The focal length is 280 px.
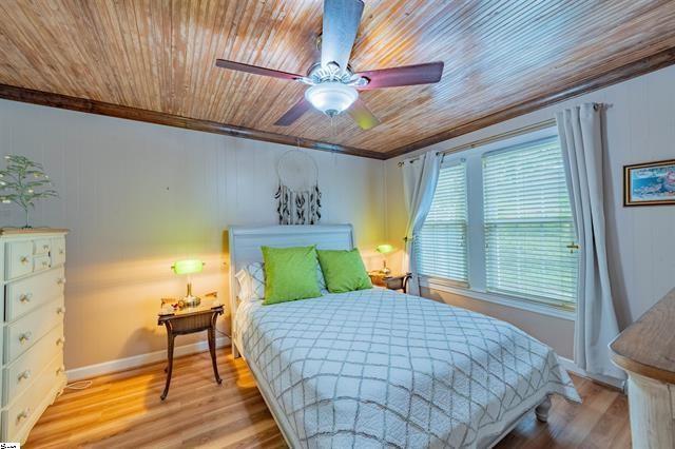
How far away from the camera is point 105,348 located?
8.63ft

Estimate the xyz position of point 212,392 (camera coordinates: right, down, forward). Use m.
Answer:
(-1.03, 1.39, 2.30)

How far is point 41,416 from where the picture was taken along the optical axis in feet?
6.63

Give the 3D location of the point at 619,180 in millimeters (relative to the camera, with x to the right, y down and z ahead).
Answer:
(2227, -345, 2209)

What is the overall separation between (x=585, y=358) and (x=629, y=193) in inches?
53.6

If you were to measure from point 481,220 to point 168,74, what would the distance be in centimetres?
332

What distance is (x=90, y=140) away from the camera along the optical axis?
260cm

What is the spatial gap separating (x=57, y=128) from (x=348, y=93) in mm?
2669

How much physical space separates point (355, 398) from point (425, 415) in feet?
1.06

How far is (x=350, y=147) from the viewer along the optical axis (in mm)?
4078

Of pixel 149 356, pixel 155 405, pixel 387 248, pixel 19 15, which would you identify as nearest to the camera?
pixel 19 15

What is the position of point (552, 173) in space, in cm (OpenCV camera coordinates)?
(201, -48, 262)

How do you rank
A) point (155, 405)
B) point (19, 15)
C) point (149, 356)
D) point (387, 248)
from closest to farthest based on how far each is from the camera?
point (19, 15) < point (155, 405) < point (149, 356) < point (387, 248)

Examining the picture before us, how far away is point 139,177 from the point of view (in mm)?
2803

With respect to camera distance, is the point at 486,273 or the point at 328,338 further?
the point at 486,273

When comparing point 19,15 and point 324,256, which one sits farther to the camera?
point 324,256

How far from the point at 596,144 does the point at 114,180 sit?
4263 mm

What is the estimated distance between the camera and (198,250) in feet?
10.1

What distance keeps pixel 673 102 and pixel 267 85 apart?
9.77ft

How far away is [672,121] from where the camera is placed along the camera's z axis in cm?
198

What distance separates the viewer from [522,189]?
2842 millimetres

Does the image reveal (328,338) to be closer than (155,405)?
Yes

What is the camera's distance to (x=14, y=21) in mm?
1569
